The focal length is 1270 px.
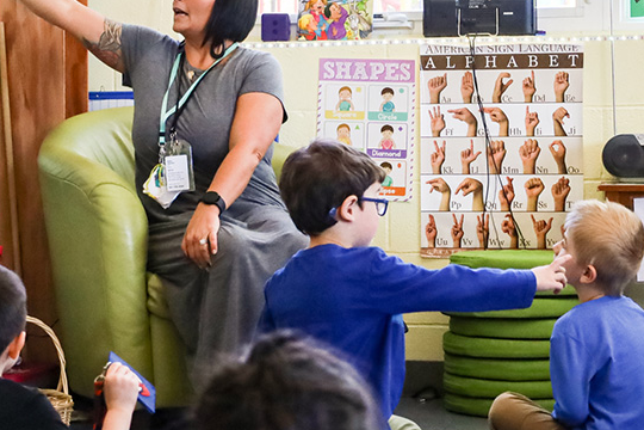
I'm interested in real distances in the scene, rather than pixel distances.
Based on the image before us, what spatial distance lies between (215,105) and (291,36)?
0.90 metres

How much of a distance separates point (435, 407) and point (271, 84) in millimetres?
1175

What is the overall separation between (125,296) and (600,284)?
3.99 ft

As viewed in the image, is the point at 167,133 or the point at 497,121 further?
the point at 497,121

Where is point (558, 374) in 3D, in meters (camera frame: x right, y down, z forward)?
(0.51, 0.34, 2.79)

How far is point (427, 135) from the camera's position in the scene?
4.15 metres

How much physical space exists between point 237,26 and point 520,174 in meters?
1.14

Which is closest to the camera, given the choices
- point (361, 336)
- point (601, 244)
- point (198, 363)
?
point (361, 336)

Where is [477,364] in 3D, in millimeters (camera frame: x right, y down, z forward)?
(450, 433, 3718)

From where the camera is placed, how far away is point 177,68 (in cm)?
348

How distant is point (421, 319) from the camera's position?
416cm

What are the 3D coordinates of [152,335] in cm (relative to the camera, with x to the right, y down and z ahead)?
(-45, 32, 335)

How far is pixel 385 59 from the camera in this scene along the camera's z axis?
13.6ft

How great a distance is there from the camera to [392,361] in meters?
2.41

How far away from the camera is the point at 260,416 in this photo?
101cm

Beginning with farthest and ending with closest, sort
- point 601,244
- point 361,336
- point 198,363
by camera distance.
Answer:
point 198,363
point 601,244
point 361,336

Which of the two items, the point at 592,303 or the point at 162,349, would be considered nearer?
the point at 592,303

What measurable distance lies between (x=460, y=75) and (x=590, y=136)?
0.46 metres

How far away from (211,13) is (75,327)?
0.93 m

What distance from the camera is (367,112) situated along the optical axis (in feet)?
13.7

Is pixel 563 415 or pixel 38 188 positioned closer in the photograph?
pixel 563 415

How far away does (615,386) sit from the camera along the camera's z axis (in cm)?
275

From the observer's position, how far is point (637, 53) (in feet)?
13.3
